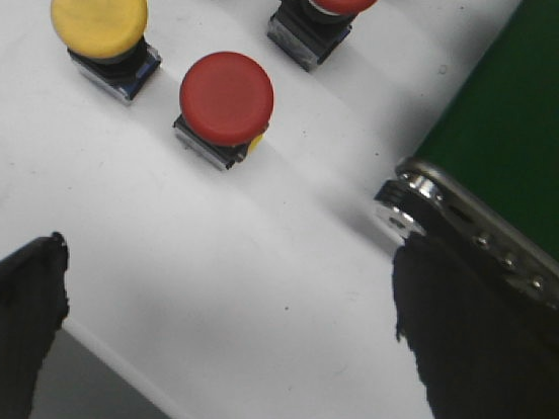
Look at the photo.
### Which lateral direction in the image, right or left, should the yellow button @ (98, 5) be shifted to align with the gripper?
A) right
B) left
A

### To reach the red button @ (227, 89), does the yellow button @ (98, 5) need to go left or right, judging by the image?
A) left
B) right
B

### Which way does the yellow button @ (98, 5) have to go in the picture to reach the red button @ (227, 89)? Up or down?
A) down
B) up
A

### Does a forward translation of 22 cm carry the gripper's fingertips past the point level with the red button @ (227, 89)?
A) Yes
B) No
A

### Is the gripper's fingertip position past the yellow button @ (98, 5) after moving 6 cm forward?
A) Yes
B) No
B

